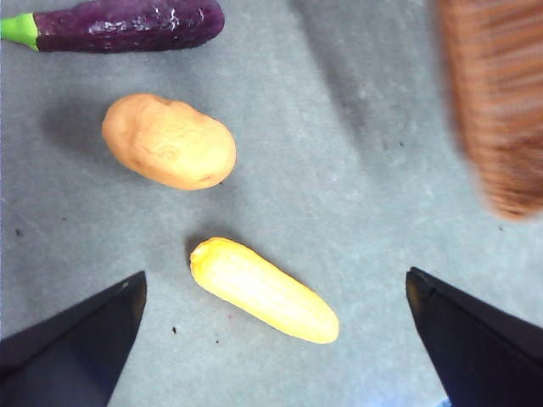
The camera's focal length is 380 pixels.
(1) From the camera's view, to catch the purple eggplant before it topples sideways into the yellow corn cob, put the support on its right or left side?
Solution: right
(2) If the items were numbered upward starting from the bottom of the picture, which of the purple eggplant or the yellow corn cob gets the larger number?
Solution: the purple eggplant
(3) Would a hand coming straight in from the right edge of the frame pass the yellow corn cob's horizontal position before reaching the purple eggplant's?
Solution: yes
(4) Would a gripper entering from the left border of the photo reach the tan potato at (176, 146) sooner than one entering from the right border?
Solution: yes
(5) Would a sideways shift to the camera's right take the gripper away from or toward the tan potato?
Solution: away from
